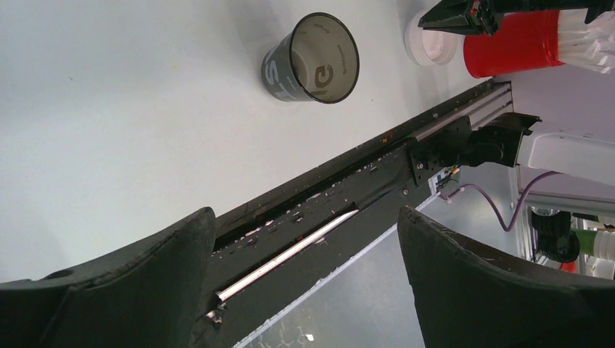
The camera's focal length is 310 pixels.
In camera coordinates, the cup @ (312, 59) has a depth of 38 cm.
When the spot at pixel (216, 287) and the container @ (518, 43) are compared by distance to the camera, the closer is the spot at pixel (216, 287).
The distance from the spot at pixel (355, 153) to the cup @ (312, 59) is 16 cm.
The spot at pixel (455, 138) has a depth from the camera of 54 cm.
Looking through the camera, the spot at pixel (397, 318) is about 55 cm away.
